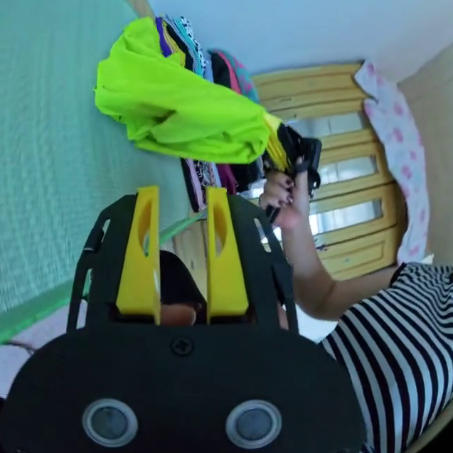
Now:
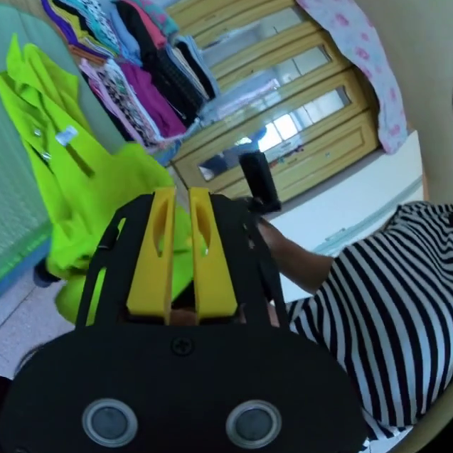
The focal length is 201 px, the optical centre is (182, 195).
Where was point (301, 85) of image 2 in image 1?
[342, 189]
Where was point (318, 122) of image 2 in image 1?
[346, 227]
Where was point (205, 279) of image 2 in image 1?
moved
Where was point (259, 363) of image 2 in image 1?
on the gripper
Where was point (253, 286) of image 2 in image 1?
on the gripper
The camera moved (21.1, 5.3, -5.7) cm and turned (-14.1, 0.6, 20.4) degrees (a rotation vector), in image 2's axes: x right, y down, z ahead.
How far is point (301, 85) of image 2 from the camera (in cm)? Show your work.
In image 1: (342, 189)
Lens distortion: too large to triangulate
Estimated depth ≈ 132.4 cm
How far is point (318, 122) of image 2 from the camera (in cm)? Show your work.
In image 1: (346, 227)
Lens distortion: too large to triangulate
Estimated depth ≈ 140.3 cm
